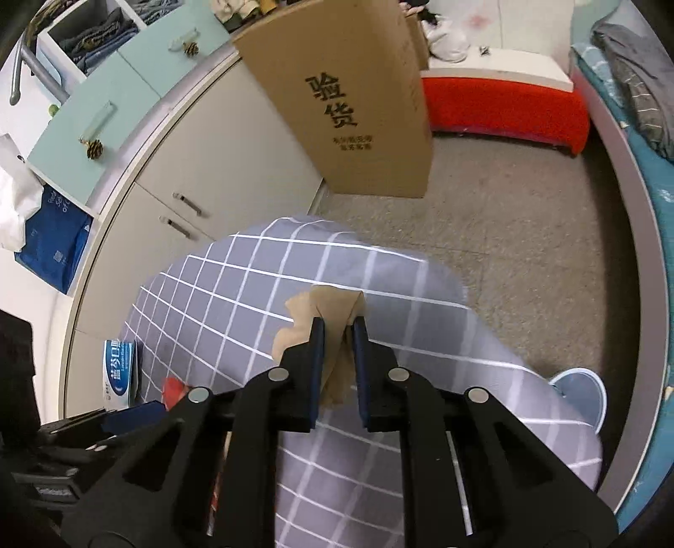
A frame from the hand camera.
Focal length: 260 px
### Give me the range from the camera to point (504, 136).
913 millimeters

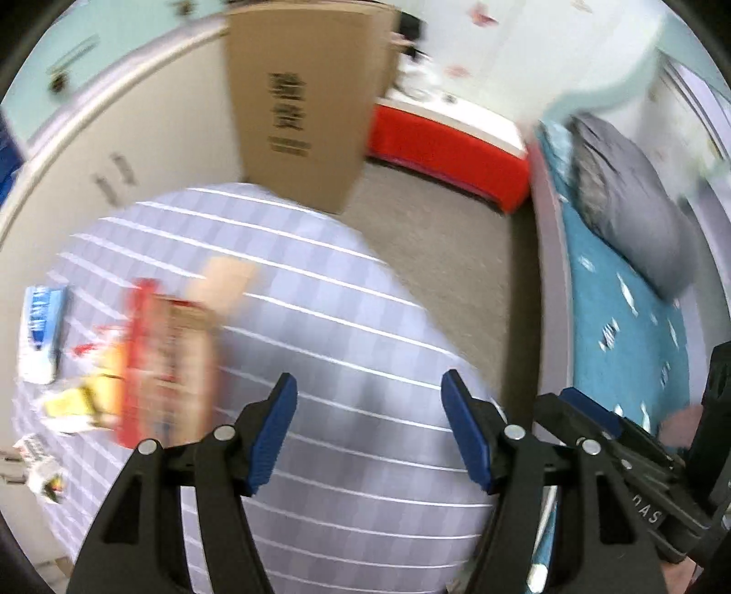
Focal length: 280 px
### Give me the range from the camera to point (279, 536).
159 millimeters

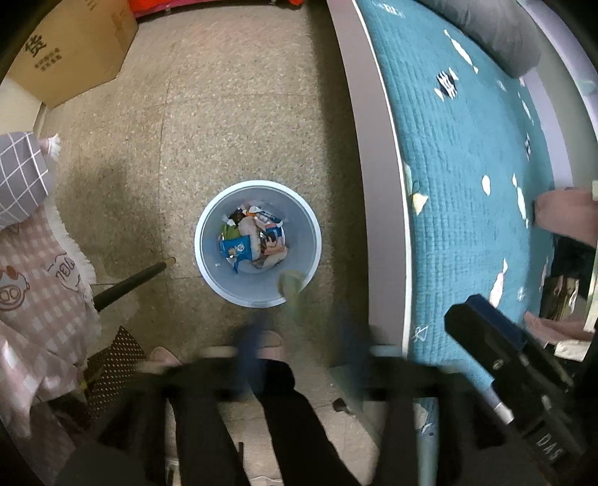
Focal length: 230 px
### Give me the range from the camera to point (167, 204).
608 millimeters

